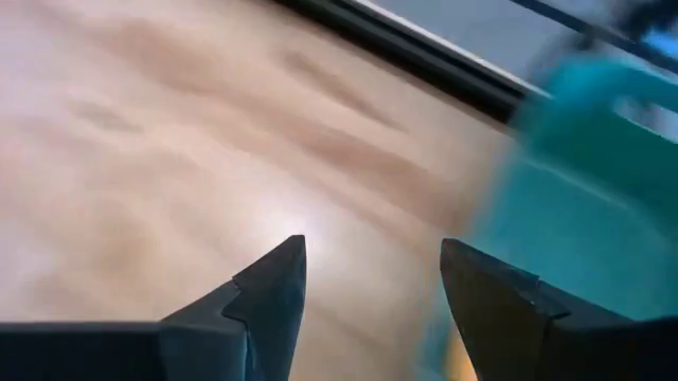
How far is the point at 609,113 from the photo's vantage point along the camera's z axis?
7.45 inches

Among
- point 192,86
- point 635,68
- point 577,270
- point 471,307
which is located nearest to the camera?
point 471,307

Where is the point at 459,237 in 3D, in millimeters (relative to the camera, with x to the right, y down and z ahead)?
(72, 28, 216)

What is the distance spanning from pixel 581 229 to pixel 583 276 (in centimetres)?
3.1

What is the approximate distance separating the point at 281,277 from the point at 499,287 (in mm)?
47

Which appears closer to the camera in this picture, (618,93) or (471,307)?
(471,307)

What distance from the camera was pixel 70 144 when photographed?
218 millimetres

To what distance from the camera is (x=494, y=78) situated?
0.24 meters

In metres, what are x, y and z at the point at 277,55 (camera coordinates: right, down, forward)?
(-0.050, -0.101, 0.253)

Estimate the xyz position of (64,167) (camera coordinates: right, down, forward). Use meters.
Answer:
(-0.175, -0.016, 0.212)

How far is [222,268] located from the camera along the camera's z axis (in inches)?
7.84

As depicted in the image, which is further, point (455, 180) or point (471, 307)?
point (455, 180)

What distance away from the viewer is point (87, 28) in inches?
9.80

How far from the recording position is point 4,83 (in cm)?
22.9

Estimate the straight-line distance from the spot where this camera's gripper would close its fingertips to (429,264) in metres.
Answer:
0.11

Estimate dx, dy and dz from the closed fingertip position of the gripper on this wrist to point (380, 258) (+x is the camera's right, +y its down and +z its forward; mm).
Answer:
(11, 21, 99)

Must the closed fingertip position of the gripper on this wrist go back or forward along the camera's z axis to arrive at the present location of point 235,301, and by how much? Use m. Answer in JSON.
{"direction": "back", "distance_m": 0.044}

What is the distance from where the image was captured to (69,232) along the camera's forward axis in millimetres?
200

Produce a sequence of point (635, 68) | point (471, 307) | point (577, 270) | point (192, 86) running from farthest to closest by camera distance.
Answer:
1. point (192, 86)
2. point (577, 270)
3. point (635, 68)
4. point (471, 307)

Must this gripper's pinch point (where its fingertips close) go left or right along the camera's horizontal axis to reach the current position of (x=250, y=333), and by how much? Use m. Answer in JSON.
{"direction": "left", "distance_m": 0.027}

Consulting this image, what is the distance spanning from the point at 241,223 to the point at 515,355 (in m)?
0.17

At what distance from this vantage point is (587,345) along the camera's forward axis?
0.05m

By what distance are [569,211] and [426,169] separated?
98 millimetres

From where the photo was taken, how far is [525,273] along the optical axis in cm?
7.9

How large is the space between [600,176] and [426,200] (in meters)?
0.12

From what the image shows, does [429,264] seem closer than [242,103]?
Yes

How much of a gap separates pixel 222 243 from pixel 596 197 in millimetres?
245
